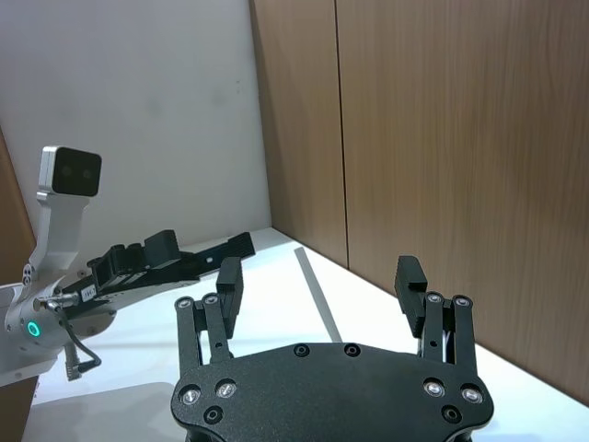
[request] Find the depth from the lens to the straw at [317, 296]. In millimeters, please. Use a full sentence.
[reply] From where the picture was taken, the straw at [317, 296] is about 594 millimeters away.
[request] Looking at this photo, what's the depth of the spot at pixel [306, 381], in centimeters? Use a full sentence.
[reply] The camera is separated from the spot at pixel [306, 381] by 11.1 centimeters.
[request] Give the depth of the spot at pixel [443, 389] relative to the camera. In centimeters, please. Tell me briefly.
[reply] The spot at pixel [443, 389] sits 10.9 centimeters from the camera.
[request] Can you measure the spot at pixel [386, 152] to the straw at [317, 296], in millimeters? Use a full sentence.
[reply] The actual distance between the spot at pixel [386, 152] and the straw at [317, 296] is close to 253 millimeters.
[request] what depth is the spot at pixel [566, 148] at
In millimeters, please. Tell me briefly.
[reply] The spot at pixel [566, 148] sits 321 millimeters from the camera.
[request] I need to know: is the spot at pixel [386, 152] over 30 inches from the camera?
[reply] no
